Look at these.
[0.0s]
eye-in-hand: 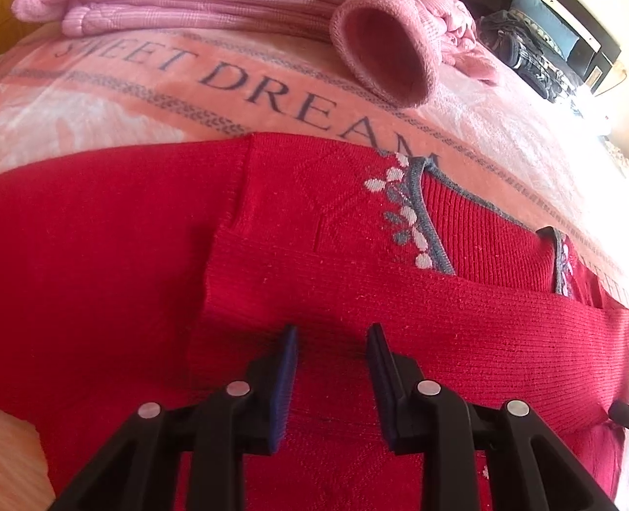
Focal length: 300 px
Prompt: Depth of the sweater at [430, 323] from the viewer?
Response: About 13.8 centimetres.

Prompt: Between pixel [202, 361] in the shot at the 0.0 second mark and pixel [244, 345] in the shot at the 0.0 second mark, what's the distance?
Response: 1.8 centimetres or so.

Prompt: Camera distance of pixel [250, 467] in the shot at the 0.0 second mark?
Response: Pixel [250, 467] in the shot at the 0.0 second mark sits about 9.2 centimetres away.

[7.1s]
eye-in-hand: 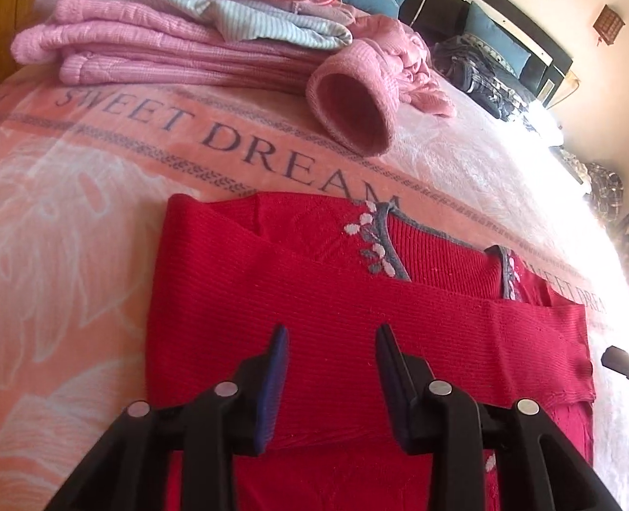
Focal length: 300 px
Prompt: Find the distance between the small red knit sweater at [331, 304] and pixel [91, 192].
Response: They're about 19.6 centimetres apart.

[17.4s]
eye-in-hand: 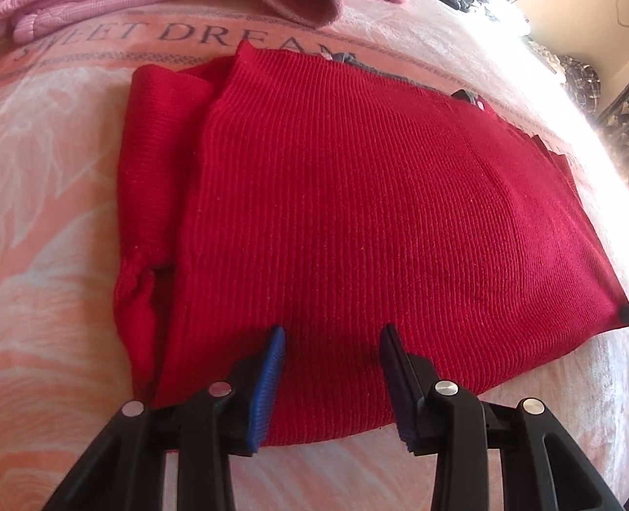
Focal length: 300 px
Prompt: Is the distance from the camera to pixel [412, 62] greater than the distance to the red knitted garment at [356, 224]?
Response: Yep.

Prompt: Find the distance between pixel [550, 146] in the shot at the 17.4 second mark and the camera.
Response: Roughly 35.8 centimetres from the viewpoint.

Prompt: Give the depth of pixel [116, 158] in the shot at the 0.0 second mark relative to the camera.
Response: 13.7 centimetres.

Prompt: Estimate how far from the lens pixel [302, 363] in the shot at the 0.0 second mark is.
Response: Estimated at 11.9 centimetres.

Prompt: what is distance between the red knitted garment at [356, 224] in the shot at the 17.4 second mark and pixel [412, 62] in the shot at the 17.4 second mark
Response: That's roughly 28.5 centimetres.

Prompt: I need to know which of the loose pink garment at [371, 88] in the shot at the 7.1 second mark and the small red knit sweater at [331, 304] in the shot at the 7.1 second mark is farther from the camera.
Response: It would be the loose pink garment.

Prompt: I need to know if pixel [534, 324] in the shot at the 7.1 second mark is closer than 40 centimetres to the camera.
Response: Yep.

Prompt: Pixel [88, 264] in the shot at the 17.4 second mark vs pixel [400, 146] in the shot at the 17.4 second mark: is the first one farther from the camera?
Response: Nope.

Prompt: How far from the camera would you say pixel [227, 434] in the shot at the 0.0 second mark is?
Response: 6.0 centimetres, roughly.

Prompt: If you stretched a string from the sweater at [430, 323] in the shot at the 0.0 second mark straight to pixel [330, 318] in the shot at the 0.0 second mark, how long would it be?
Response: ~5.1 centimetres

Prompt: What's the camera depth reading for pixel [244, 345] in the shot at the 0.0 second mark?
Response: Maybe 11.5 centimetres.

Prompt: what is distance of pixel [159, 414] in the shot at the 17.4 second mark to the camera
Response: About 7.1 centimetres.

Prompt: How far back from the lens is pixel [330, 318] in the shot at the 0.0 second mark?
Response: That's 13.0 centimetres.

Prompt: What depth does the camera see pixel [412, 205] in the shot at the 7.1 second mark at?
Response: Approximately 30.2 centimetres.

